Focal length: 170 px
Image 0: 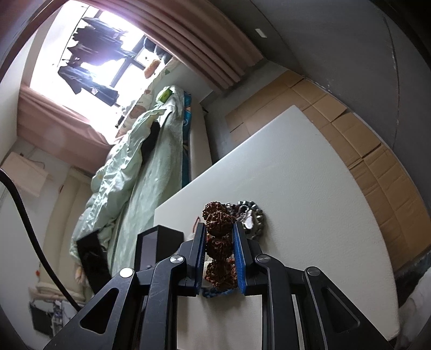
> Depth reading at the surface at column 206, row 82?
~133.9cm
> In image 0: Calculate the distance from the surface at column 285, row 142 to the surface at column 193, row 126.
~90.0cm
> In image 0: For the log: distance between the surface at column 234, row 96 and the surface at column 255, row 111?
~41.2cm
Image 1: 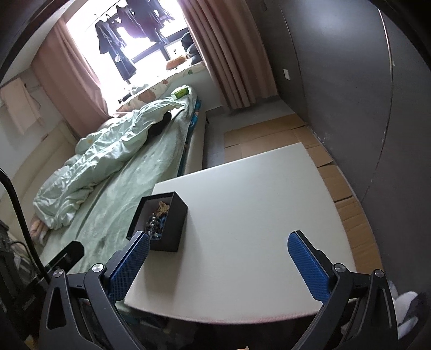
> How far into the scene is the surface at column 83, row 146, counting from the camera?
~115.2cm
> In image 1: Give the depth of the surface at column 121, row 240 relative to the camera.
~38.2cm
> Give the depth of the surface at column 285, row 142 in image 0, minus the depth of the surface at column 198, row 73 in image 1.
-114.0cm
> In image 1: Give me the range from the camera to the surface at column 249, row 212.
~30.2cm
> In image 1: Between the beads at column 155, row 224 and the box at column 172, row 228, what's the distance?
~5.3cm
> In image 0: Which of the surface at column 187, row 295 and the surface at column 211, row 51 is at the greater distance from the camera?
the surface at column 211, row 51
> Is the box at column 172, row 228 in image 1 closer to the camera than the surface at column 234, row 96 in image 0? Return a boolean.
true
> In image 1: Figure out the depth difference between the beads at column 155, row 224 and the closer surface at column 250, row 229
~5.0cm
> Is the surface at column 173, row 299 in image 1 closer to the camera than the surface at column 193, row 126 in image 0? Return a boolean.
true
